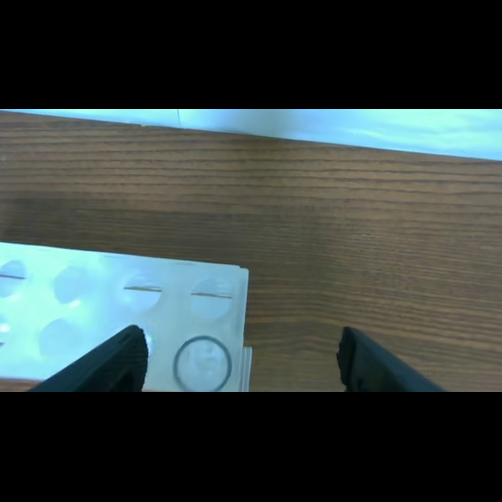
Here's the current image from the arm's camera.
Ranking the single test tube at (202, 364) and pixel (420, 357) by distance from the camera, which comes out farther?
Pixel (420, 357).
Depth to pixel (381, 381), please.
2.9 inches.
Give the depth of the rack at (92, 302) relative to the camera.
4.9 inches.
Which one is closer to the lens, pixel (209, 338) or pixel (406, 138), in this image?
Pixel (209, 338).
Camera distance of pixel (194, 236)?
9.1 inches.
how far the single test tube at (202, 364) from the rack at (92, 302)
2.2 inches.
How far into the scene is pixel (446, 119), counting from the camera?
9.6 inches.
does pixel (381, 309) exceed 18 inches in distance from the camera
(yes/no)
No.
